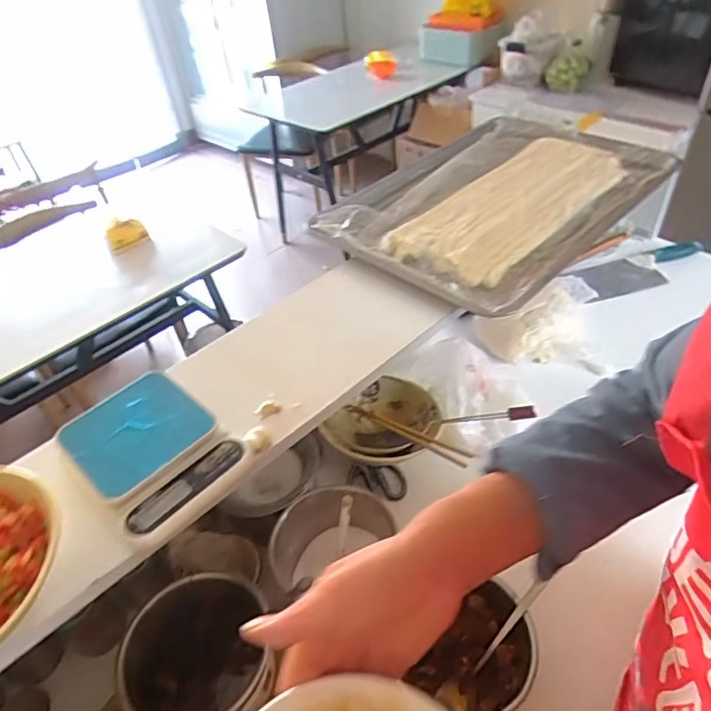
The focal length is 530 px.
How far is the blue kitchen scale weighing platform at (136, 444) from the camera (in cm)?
57.7
